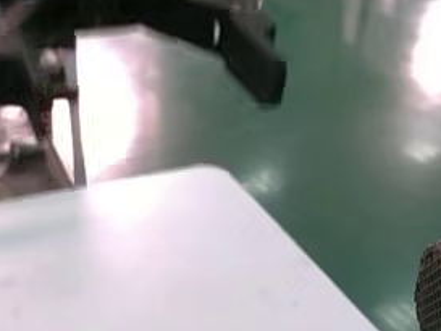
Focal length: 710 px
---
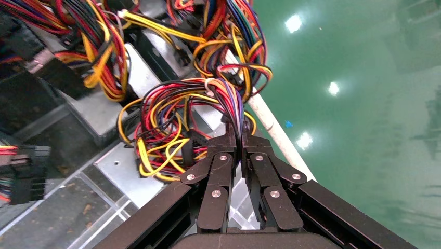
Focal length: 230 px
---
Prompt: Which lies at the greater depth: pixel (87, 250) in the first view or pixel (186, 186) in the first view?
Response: Pixel (186, 186) in the first view is more distant.

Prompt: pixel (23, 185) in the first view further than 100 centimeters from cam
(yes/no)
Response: Yes.

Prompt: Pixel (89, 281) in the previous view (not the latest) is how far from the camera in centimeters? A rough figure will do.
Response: Depth: 95 centimeters.

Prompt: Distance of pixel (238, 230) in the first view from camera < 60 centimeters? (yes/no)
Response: No.

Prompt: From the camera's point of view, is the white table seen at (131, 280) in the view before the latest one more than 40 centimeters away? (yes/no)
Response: Yes.

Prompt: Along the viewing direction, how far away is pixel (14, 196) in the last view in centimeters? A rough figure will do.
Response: It's roughly 16 centimeters from the lens.

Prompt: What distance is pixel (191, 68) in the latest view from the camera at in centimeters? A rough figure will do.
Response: The camera is 27 centimeters from pixel (191, 68) in the latest view.

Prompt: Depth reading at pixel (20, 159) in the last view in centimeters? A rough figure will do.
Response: Maybe 15 centimeters.

